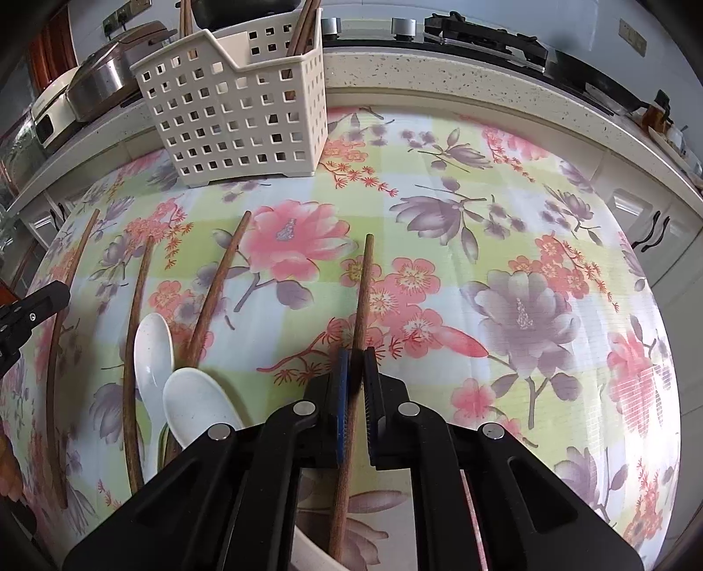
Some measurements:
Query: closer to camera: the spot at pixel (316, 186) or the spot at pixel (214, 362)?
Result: The spot at pixel (214, 362).
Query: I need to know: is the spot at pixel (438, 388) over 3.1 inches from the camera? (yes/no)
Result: Yes.
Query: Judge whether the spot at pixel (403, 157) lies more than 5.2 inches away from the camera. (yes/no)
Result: Yes.
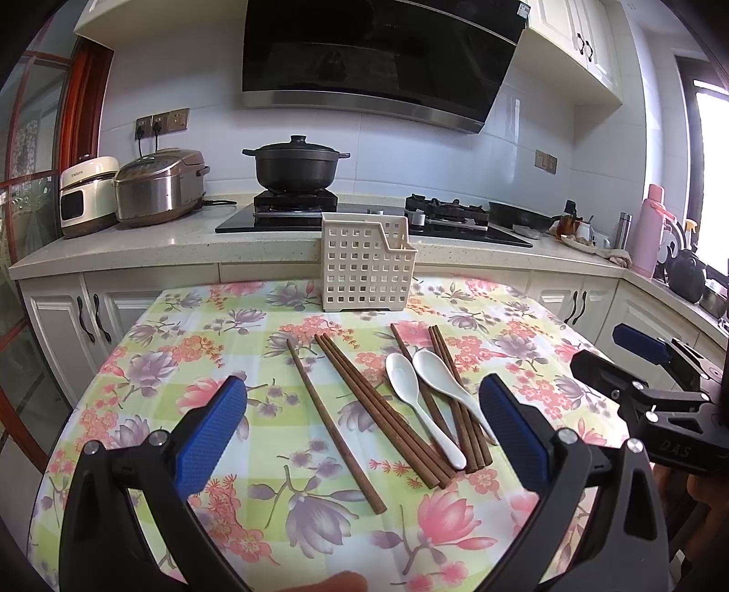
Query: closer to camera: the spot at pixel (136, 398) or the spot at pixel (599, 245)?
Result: The spot at pixel (136, 398).
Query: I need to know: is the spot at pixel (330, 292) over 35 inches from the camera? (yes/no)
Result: No.
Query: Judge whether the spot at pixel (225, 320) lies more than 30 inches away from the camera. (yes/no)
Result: No.
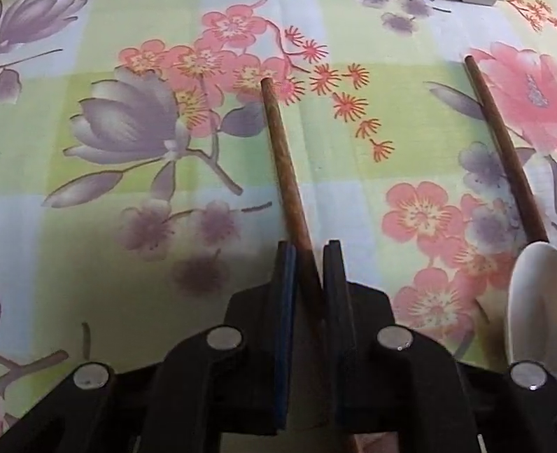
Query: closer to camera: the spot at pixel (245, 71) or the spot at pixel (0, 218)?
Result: The spot at pixel (0, 218).
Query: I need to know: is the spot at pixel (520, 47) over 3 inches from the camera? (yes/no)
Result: Yes.
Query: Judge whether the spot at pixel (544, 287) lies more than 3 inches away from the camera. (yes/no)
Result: Yes.
